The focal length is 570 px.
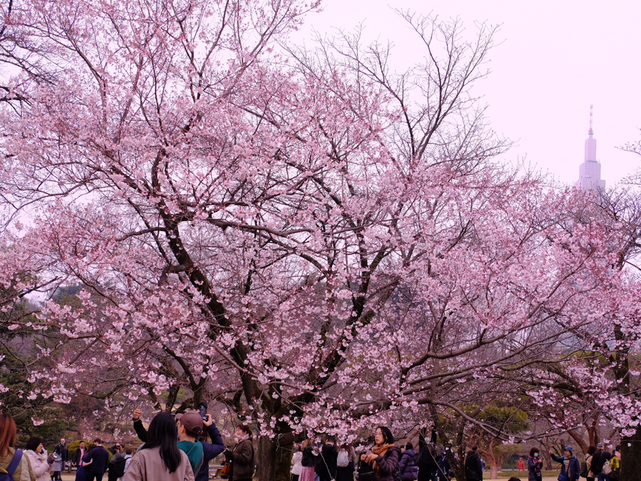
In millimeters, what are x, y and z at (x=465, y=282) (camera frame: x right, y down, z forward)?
(2502, 717, 9936)

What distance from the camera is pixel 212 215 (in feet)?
29.0

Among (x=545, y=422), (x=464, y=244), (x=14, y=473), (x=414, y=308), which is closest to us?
(x=14, y=473)

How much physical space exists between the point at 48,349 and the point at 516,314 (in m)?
7.48

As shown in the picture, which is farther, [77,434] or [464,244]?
[77,434]

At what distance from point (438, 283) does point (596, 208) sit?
788 centimetres

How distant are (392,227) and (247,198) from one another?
268 cm

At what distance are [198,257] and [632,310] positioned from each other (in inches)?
335

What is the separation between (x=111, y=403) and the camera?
1315 centimetres

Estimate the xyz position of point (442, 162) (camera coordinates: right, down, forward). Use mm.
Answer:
(2293, -1463, 10778)

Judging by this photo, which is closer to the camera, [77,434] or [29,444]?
[29,444]

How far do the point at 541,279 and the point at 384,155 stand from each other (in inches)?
137

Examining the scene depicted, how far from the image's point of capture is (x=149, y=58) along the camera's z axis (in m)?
8.59

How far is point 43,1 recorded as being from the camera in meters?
8.55

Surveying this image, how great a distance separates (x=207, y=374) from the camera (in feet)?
31.8

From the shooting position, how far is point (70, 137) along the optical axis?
7852 mm

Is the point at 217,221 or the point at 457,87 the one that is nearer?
the point at 217,221

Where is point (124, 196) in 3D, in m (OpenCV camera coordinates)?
(-2.75, -0.62, 8.02)

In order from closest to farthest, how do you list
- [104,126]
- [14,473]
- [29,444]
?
1. [14,473]
2. [29,444]
3. [104,126]

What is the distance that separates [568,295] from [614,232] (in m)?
3.29

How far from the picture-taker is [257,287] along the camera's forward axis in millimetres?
10470

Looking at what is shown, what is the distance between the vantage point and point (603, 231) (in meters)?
11.8

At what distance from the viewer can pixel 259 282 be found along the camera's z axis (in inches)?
422
